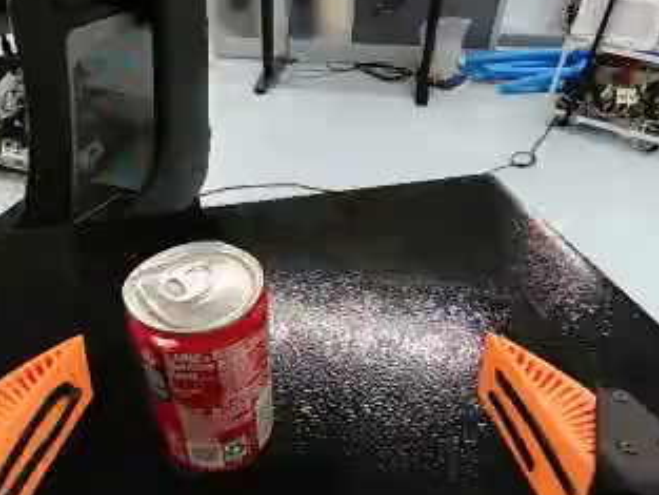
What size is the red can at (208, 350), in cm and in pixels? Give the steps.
True size ≈ 10.9 cm
Edges: (182, 245), (237, 468)
Apparent size = √((237 − 182)² + (468 − 245)²) = 230 px
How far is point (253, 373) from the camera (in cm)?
21.2
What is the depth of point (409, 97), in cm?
284.2
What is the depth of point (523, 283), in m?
0.36
